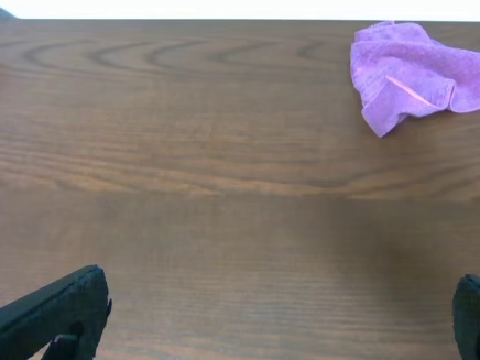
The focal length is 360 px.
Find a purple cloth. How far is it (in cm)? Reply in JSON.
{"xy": [420, 77], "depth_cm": 47.2}
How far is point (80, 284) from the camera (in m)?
0.08
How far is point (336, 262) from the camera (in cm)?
36.5
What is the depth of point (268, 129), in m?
0.47
